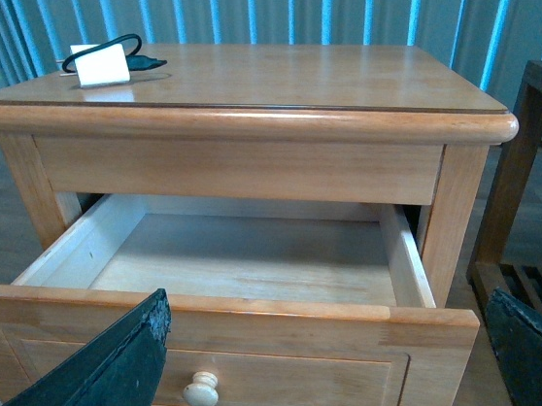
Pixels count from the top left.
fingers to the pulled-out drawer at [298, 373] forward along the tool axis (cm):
10.7
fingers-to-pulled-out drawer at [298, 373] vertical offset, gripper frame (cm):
down 17.1
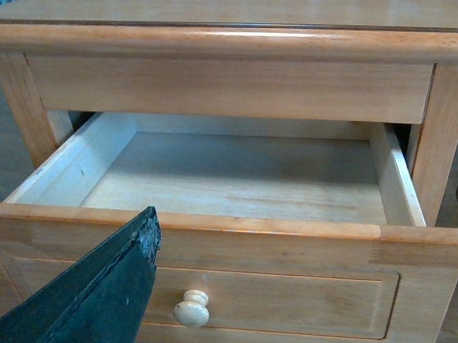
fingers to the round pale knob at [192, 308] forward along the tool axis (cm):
9.7
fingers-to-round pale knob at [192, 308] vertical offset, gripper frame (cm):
down 17.8
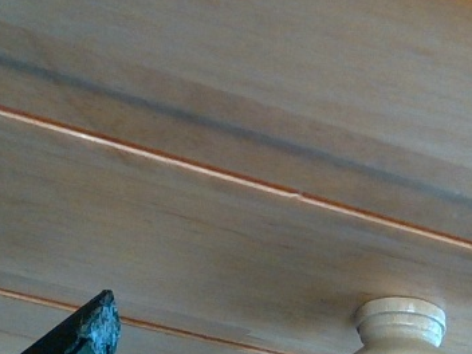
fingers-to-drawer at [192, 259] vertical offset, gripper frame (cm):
up 0.6
